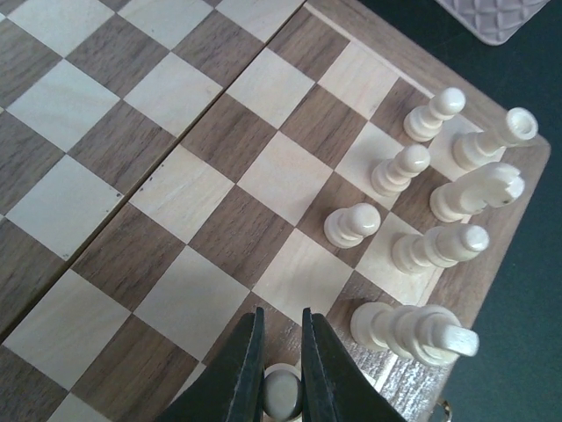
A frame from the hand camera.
How far back from the lens is the spot at pixel <452, 341>? -> ~8.3 cm
quick q: the spot at pixel <488, 99> under 40 cm from the cam? -> yep
Check whether the distance from the camera to the spot at pixel <177, 338> is below 20 cm. -> yep
Let me know the depth of the spot at pixel <199, 147>. -> ~14.0 cm
Can you tell how far the spot at pixel <399, 272> is from the camera? -> ~14.3 cm
Quick one: the spot at pixel <508, 344> or the spot at pixel <226, 373>, which is farther out from the camera? -> the spot at pixel <508, 344>
